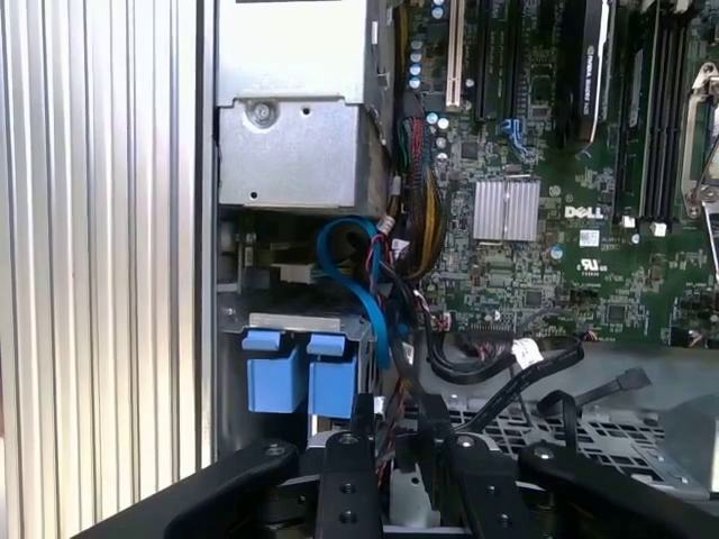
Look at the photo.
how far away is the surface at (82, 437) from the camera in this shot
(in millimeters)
412 mm.
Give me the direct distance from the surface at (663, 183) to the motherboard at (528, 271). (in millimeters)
101 mm.
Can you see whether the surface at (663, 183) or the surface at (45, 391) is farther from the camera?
The surface at (45, 391).
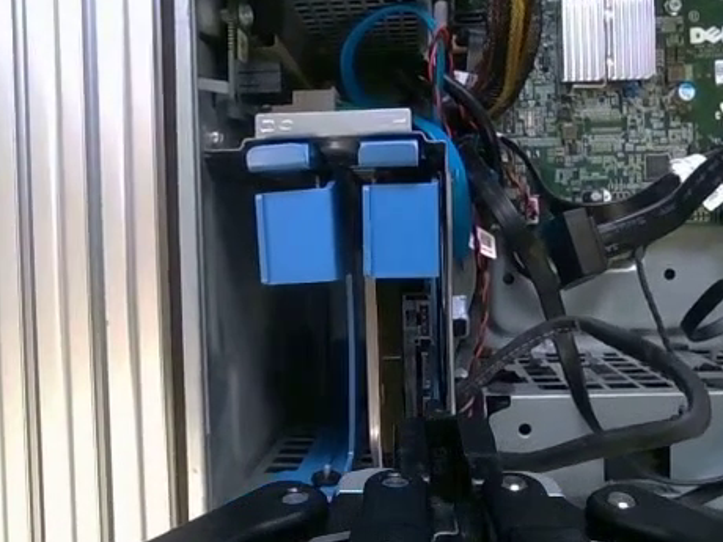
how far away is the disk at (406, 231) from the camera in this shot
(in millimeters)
172 mm.
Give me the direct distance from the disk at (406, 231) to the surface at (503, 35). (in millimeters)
101 mm.
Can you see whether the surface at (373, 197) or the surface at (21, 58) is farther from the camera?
The surface at (21, 58).
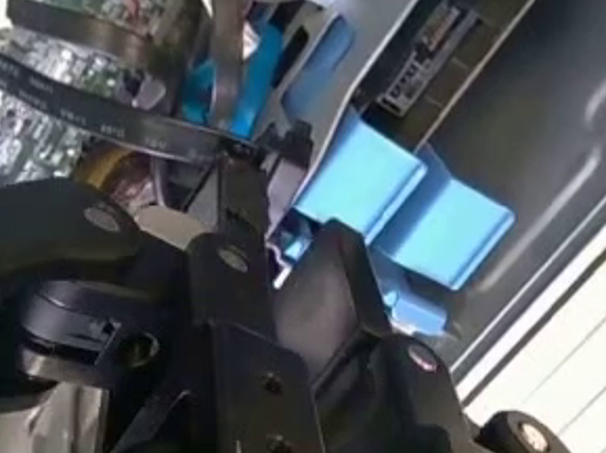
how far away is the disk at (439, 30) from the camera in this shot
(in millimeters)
192 mm.
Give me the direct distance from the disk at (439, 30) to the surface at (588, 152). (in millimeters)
65 mm.
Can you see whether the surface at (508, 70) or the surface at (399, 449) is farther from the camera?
The surface at (508, 70).
